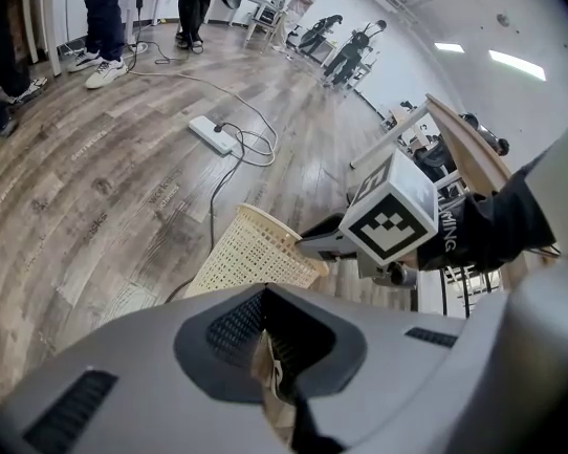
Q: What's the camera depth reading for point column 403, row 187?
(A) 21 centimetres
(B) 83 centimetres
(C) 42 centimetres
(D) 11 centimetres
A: (D) 11 centimetres
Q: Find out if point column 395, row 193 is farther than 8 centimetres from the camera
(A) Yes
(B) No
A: (A) Yes
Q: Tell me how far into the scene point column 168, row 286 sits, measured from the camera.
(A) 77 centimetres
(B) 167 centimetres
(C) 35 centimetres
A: (C) 35 centimetres
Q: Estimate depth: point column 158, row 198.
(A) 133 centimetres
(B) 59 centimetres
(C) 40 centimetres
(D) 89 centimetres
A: (C) 40 centimetres
